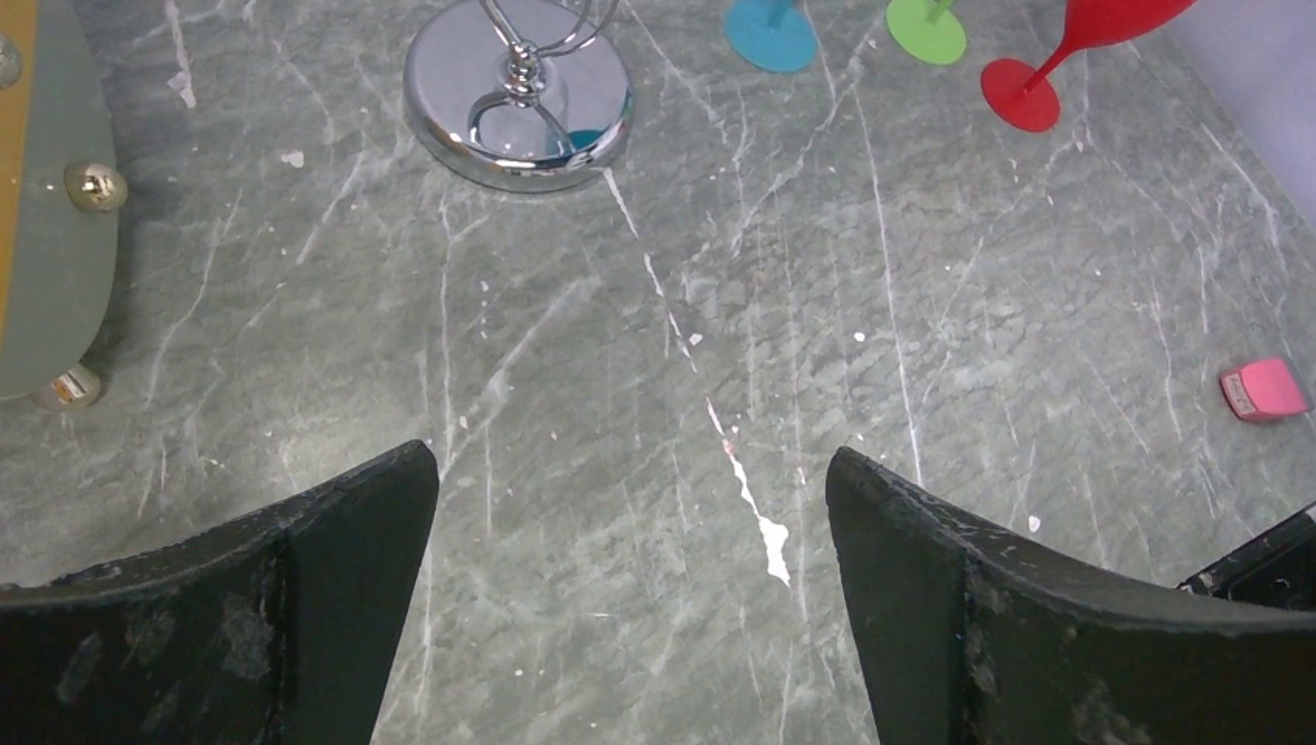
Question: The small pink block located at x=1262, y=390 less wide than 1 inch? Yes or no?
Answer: No.

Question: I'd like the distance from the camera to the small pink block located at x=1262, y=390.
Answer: I'd estimate 480 millimeters.

